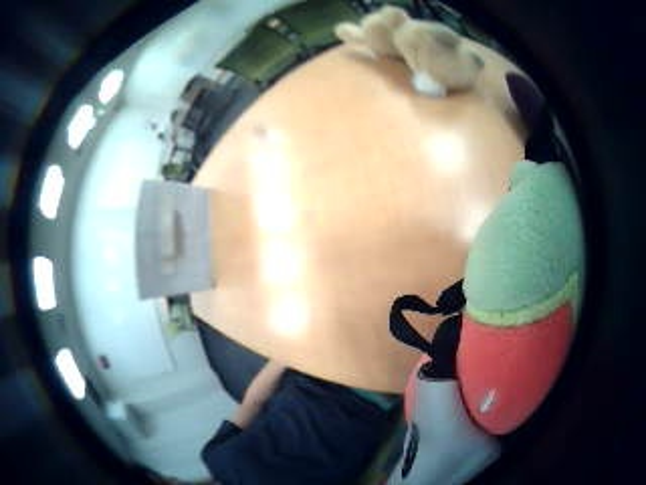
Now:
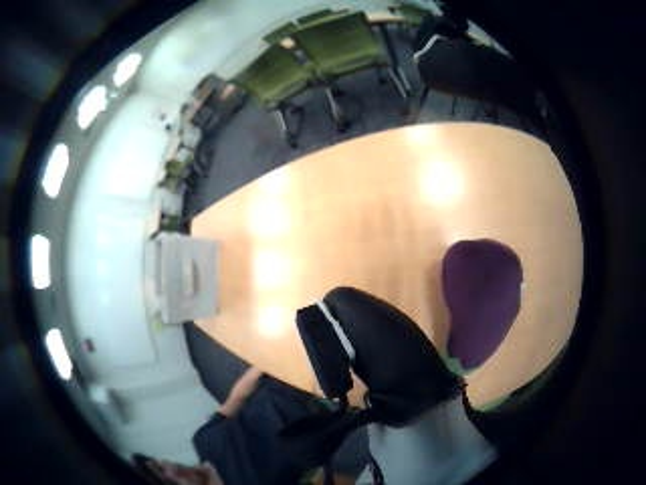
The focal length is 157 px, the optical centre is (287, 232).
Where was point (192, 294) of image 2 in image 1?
[174, 255]
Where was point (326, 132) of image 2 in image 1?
hidden
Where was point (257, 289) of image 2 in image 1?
[263, 221]
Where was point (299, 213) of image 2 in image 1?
[312, 92]
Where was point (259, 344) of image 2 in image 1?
[275, 318]
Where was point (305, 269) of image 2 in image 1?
[339, 145]
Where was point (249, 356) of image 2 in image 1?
[261, 344]
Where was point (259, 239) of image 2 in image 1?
[260, 151]
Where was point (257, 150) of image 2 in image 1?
hidden
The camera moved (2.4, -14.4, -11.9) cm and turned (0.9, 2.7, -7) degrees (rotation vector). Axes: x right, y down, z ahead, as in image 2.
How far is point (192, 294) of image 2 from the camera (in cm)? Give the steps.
Match in image 1: (174, 255)
Lens distortion: too large to triangulate
Depth ≈ 36.2 cm
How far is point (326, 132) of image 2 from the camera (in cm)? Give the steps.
Match in image 1: hidden, so can't triangulate
Depth ≈ 120.3 cm
